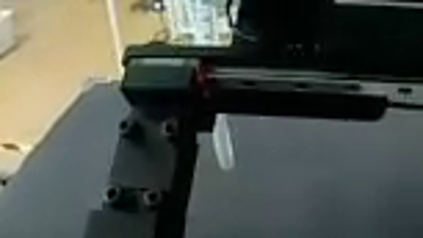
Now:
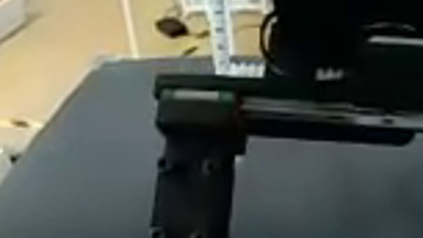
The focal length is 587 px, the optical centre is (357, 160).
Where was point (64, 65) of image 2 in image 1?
[54, 88]
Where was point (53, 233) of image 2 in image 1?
out of view
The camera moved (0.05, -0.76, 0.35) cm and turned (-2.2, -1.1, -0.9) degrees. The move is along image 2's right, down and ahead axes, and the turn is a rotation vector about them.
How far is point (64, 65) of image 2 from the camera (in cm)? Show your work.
In image 1: (54, 88)
Lens distortion: too large to triangulate
Depth by eye ≈ 251.4 cm
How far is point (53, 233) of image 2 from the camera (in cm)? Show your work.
In image 1: out of view, so can't triangulate
Depth by eye ≈ 47.9 cm
